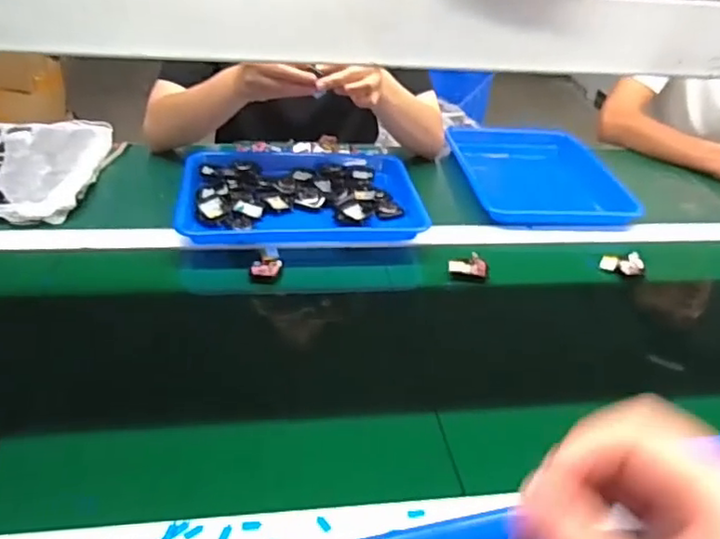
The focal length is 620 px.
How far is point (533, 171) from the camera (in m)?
1.010
